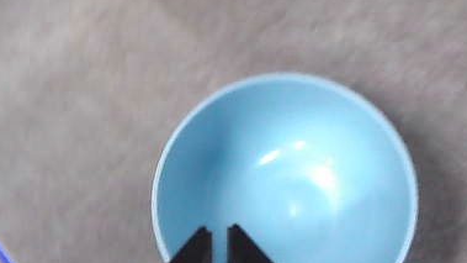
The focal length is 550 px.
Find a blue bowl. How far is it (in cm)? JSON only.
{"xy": [287, 157], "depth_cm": 31.0}
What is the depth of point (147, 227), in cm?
32.0
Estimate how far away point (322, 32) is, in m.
0.343
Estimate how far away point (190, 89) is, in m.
0.349
